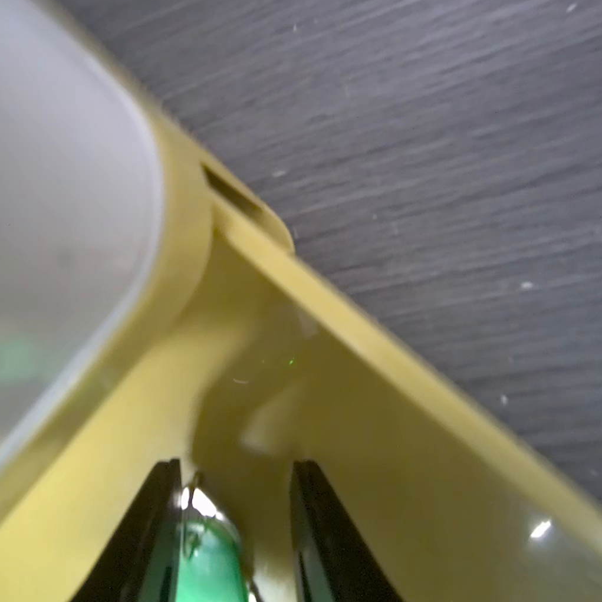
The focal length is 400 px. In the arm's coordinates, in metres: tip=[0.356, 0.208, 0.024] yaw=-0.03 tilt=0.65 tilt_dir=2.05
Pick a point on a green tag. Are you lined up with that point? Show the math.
Green tag: at (210, 565)
Going straight down, the gripper lands at: (255, 469)
Gap right in the picture ~ -0.008 m
Gap up in the picture ~ -0.020 m
Picture right, in the arm's axes = (cos(yaw), sin(yaw)) = (cos(-0.03), sin(-0.03)) = (1.000, -0.030)
Picture up, in the arm's axes = (-sin(yaw), cos(yaw)) = (0.030, 1.000)
Move = gap right * picture right + gap up * picture up = -0.008 * (1.000, -0.030) + (-0.020) * (0.030, 1.000) = (-0.009, -0.020) m
Goal = tip + move = (0.356, 0.208) + (-0.009, -0.020) = (0.347, 0.188) m
Distance to move = sqrt((-0.009)**2 + (-0.020)**2) = 0.022 m
Lined up (within 0.02 m)? 0.022 >= 0.02, so no
